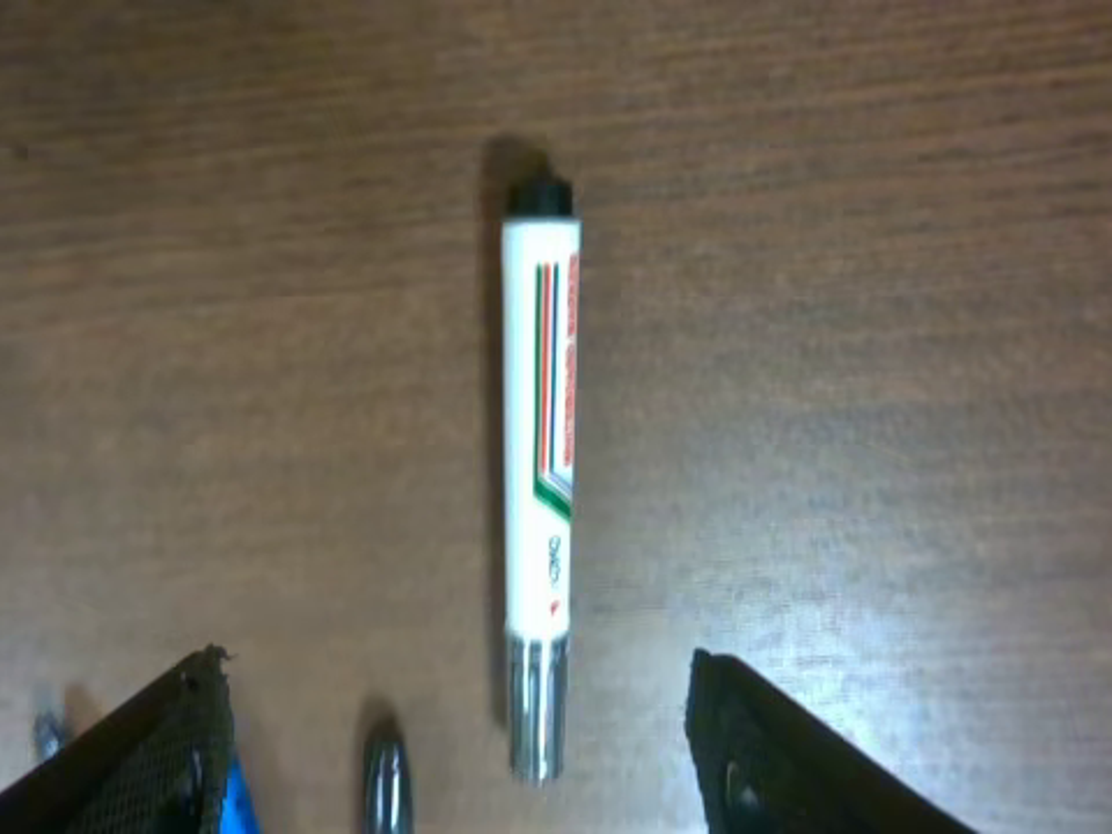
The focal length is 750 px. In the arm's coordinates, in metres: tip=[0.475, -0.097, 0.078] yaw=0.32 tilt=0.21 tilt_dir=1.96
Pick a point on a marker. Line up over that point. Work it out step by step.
Marker: pixel (538, 464)
Going straight down, the gripper lands at: (473, 482)
Gap right in the picture: about 0.014 m
Gap up in the picture: about 0.009 m
Picture right, in the arm's axes = (cos(yaw), sin(yaw)) = (cos(0.32), sin(0.32)) = (0.949, 0.315)
Picture up, in the arm's axes = (-sin(yaw), cos(yaw)) = (-0.315, 0.949)
Move = gap right * picture right + gap up * picture up = 0.014 * (0.949, 0.315) + 0.009 * (-0.315, 0.949) = (0.010, 0.013) m
Target = tip + move = (0.475, -0.097) + (0.010, 0.013) = (0.485, -0.084) m
Length of the move = sqrt(0.010^2 + 0.013^2) = 0.016 m
Lined up before the move (within 0.02 m)? 0.016 < 0.02, so yes
